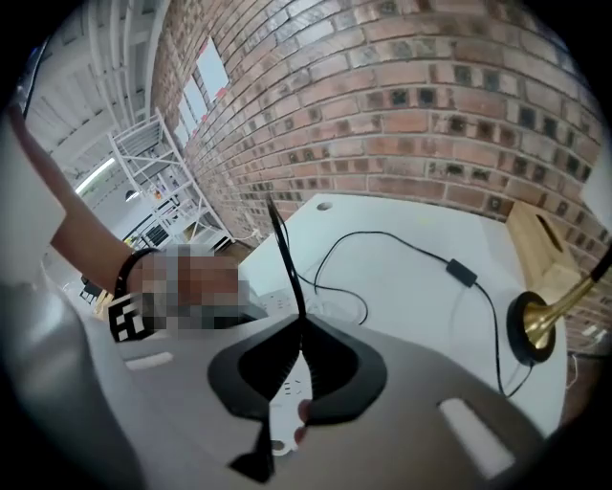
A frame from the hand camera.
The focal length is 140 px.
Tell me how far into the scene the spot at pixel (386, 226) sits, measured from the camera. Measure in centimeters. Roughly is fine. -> about 33 centimeters
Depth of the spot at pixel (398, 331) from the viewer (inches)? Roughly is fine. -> about 7 inches
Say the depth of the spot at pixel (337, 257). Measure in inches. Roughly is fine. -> about 12 inches
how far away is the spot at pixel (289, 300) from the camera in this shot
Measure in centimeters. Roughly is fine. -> about 24 centimeters
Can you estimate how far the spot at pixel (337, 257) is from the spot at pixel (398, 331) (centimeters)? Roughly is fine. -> about 18 centimeters
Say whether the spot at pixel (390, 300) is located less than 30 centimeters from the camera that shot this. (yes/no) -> yes
